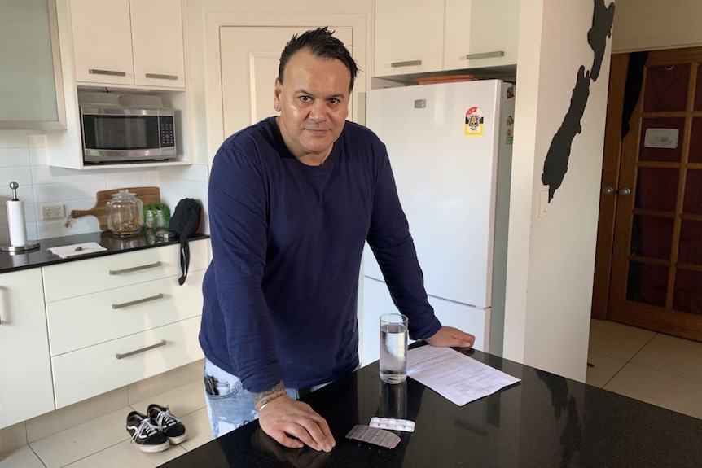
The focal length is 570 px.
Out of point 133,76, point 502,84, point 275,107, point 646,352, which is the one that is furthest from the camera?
point 646,352

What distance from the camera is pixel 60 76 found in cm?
265

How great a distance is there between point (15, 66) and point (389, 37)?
1.73 meters

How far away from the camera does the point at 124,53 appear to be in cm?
275

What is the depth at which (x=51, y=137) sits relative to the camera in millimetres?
2863

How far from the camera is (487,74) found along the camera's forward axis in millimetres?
2783

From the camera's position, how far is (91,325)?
266cm

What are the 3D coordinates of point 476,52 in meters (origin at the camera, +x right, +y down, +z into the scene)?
(0.56, -0.81, 2.53)

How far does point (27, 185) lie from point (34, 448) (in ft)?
4.16

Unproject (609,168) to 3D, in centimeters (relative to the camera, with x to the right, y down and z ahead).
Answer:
(186, -47, 408)

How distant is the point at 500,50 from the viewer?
7.94 feet

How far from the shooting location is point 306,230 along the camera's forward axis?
1227 mm

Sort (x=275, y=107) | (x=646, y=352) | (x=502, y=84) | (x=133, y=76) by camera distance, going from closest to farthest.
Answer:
1. (x=275, y=107)
2. (x=502, y=84)
3. (x=133, y=76)
4. (x=646, y=352)

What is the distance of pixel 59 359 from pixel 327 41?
214 centimetres

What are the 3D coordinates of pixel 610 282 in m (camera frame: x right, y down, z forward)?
(1.93, 0.36, 4.22)

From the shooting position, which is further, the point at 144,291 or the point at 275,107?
the point at 144,291

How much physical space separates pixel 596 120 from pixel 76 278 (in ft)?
8.37

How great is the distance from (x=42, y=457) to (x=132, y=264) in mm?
933

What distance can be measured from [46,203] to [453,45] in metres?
2.19

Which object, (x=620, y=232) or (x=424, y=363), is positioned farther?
(x=620, y=232)

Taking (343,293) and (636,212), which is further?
(636,212)

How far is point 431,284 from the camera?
2648 mm

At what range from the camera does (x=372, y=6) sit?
2832 millimetres
